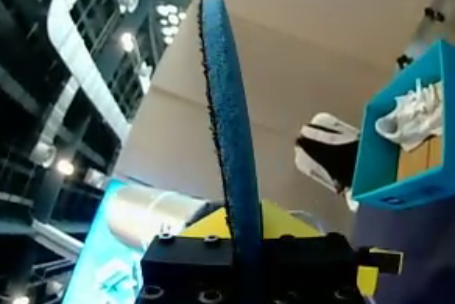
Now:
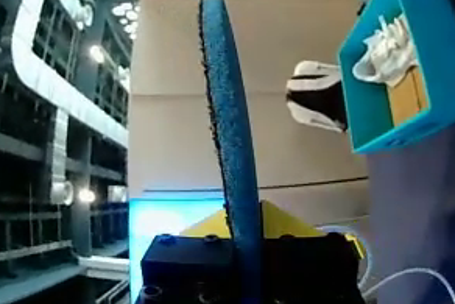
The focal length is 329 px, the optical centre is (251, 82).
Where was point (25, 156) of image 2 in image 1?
[24, 106]
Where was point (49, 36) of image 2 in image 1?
[89, 6]
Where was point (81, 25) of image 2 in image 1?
[123, 9]
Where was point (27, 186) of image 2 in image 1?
[13, 134]
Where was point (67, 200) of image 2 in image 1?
[46, 163]
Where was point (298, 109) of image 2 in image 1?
[303, 157]
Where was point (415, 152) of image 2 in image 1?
[410, 215]
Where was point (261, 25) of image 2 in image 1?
[294, 68]
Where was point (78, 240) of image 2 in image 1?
[40, 204]
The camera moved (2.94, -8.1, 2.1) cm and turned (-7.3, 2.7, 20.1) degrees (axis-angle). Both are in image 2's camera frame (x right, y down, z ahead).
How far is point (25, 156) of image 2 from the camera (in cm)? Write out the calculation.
Same point in image 1: (24, 106)
Lens distortion: too large to triangulate
Depth ≈ 467.2 cm
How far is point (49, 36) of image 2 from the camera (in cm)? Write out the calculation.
Same point in image 1: (89, 6)
Lens distortion: too large to triangulate
Depth ≈ 542.1 cm
